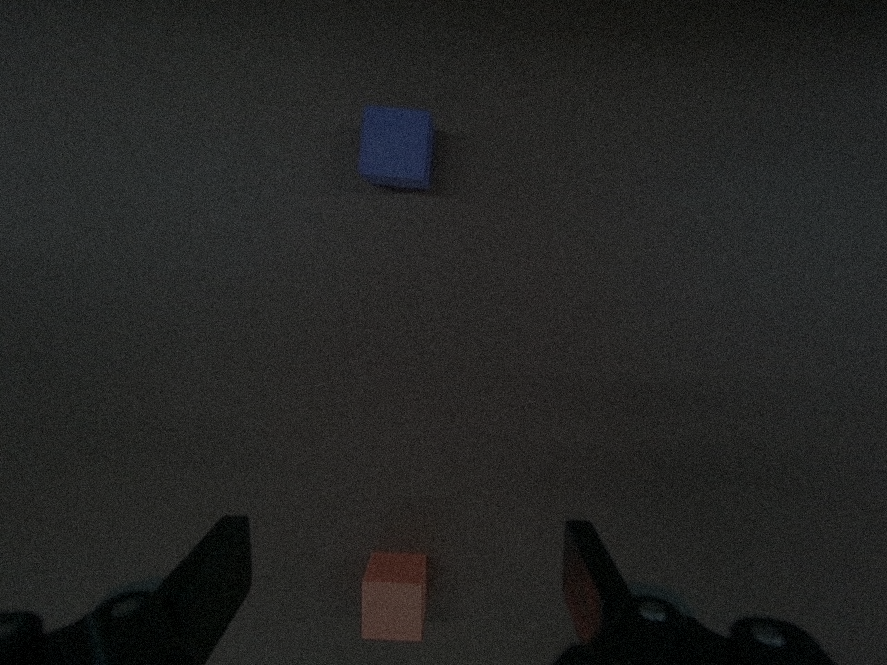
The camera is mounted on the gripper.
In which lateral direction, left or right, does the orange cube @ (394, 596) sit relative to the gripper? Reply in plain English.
In this image, the orange cube @ (394, 596) sits on the gripper's left.

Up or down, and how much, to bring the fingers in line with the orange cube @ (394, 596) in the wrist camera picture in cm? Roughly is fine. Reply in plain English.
Aligning the fingers with the orange cube @ (394, 596), as seen in the wrist camera, takes a vertical move of 24 cm down.

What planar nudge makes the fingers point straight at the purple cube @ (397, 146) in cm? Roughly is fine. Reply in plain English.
To center the purple cube @ (397, 146) on the tool axis, the gripper moves 3 cm left and 19 cm up.

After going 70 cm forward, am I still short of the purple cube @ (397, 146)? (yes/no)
No.

